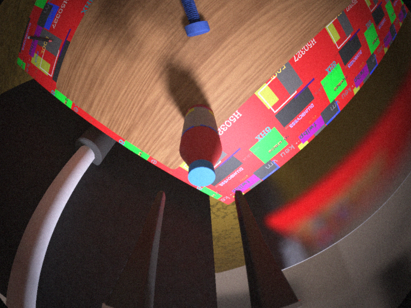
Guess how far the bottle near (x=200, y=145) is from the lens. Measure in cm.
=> 18.4 cm
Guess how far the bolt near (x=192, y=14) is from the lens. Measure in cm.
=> 17.0 cm
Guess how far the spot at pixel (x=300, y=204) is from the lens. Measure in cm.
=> 40.2 cm
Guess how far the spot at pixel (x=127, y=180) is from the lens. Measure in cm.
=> 38.6 cm
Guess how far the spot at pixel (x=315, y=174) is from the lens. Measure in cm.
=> 41.2 cm
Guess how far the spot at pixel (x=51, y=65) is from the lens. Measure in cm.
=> 18.9 cm
